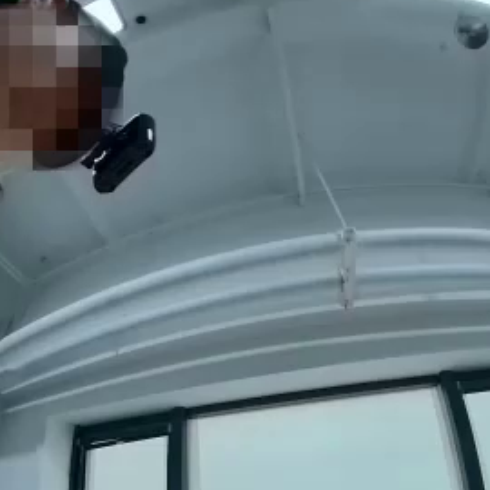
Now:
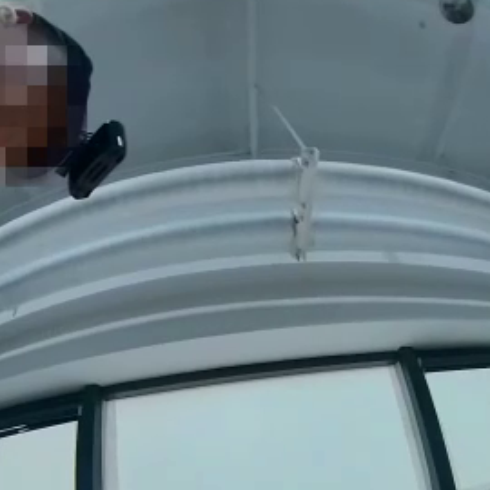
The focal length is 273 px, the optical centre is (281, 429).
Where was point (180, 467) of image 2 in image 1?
[251, 474]
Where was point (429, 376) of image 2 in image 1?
[467, 397]
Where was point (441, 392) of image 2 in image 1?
[478, 412]
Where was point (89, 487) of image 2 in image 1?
[178, 489]
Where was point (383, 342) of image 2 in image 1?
[426, 367]
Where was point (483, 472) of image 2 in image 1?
out of view
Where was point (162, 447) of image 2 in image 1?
[237, 458]
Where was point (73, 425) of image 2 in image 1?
[164, 439]
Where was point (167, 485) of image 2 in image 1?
[241, 489]
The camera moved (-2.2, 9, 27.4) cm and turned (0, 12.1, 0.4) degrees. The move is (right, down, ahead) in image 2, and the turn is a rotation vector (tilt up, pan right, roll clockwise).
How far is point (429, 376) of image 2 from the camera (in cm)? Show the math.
Match in image 1: (467, 397)
Lens distortion: too large to triangulate
Depth by eye: about 143.2 cm
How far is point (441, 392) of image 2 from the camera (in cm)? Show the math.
Match in image 1: (478, 412)
Lens distortion: too large to triangulate
Depth by eye: about 141.0 cm
